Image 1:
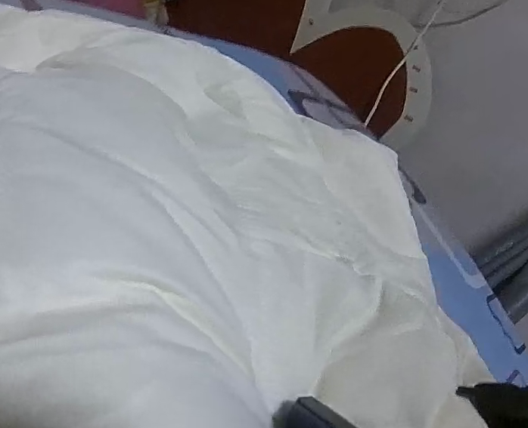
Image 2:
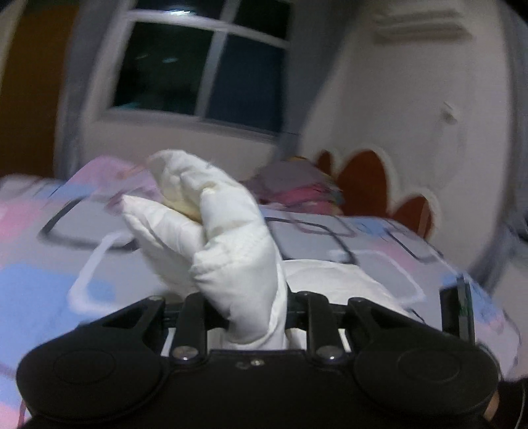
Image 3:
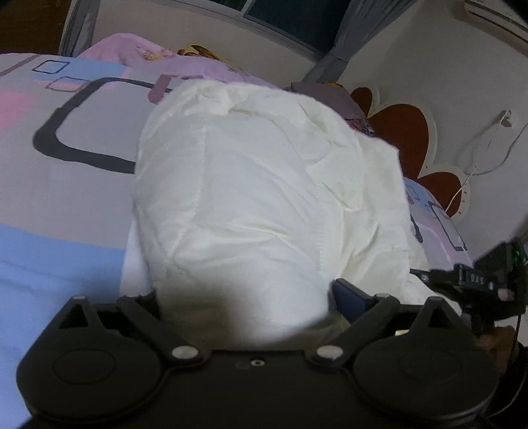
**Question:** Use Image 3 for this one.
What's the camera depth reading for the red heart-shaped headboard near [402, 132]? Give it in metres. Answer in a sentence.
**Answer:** It's about 1.38 m away.

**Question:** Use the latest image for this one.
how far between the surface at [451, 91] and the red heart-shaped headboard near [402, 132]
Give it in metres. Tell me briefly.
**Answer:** About 0.51 m, straight-line.

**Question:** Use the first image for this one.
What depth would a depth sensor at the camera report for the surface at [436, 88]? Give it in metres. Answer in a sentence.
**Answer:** I'd estimate 1.30 m.

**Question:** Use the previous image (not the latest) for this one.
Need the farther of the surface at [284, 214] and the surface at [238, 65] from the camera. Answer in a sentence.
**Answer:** The surface at [238, 65] lies farther out.

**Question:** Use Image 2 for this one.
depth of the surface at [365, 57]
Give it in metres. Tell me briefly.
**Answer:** Around 1.64 m.

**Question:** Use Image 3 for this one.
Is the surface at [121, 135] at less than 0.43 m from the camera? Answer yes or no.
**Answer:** Yes.

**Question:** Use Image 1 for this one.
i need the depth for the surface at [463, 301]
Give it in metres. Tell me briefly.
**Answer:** Looks like 0.79 m.

